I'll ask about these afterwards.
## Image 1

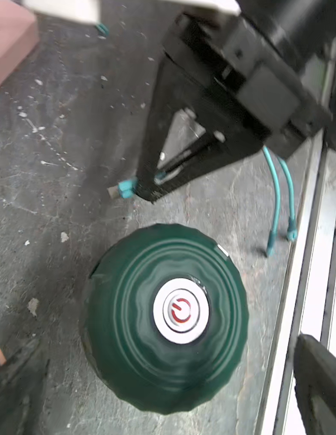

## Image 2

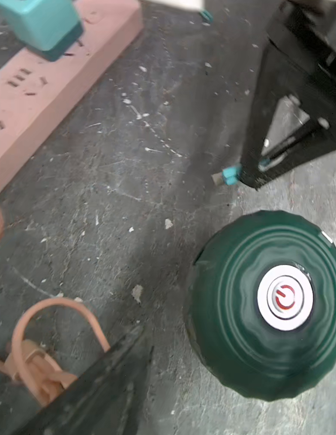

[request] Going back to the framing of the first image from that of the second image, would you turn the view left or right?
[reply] right
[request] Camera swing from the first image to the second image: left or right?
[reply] left
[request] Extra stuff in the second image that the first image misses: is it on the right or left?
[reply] left
